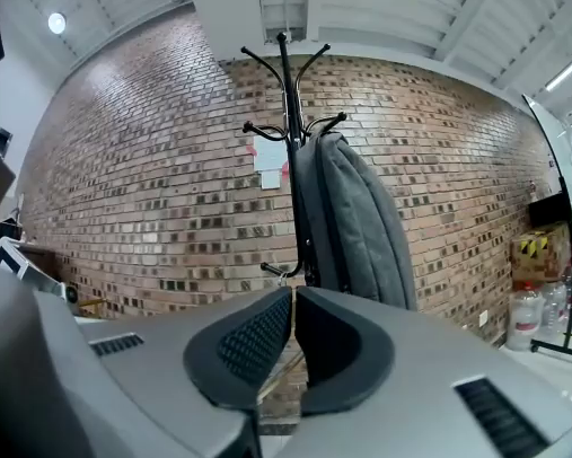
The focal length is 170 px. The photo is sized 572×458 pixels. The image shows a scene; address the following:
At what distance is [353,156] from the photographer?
0.209 m

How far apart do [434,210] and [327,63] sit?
1172 mm

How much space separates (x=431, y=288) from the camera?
0.681 metres

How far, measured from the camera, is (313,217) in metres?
0.223

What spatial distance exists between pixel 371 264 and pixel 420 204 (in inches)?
31.81

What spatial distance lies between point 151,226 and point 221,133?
623mm

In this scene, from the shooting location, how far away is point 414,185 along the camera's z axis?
0.727m

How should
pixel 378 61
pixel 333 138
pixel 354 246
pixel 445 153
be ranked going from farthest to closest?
pixel 378 61, pixel 445 153, pixel 333 138, pixel 354 246

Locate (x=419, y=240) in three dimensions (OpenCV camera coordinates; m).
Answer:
(0.650, 0.078, 0.706)

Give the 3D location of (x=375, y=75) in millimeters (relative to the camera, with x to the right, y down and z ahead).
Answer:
(605, -1042, 789)

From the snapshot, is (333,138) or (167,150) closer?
(333,138)

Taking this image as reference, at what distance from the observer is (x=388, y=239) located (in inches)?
7.55

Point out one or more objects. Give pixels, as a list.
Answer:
- coat stand (299, 142)

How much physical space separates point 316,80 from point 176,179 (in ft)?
3.350

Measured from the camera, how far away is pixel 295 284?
73.4 cm

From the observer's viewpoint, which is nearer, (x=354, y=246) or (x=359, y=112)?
(x=354, y=246)

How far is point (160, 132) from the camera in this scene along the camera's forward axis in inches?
33.13

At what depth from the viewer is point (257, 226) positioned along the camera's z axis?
76.6 cm
